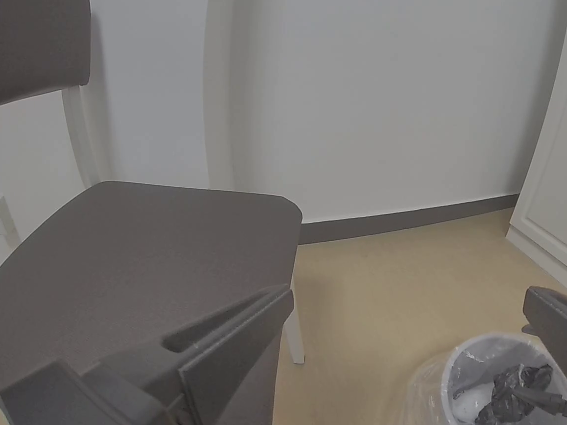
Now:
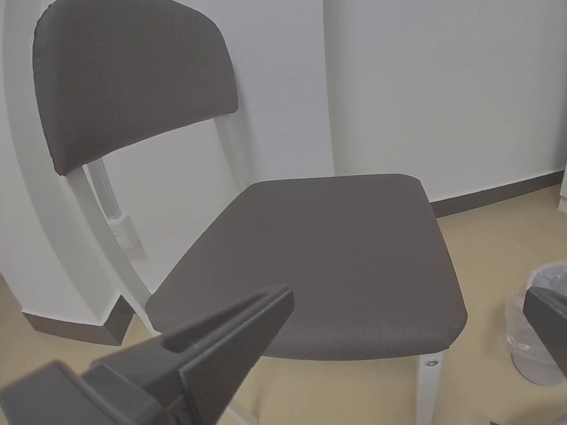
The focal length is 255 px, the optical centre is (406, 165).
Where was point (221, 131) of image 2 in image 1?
[71, 111]
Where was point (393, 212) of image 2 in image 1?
[221, 273]
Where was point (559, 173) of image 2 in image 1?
[513, 197]
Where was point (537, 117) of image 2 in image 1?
[495, 134]
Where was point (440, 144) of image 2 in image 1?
[374, 151]
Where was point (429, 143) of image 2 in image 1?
[361, 149]
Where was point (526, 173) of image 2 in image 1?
[475, 194]
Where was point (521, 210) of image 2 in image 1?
[463, 235]
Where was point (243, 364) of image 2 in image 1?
on the gripper
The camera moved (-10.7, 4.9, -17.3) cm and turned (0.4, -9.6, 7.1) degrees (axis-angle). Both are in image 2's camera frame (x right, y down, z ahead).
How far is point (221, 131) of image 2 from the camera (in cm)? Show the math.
In image 1: (71, 111)
Lens distortion: too large to triangulate
Estimated depth ≈ 45.1 cm
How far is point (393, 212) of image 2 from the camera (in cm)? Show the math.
In image 1: (221, 273)
Lens distortion: too large to triangulate
Estimated depth ≈ 39.8 cm
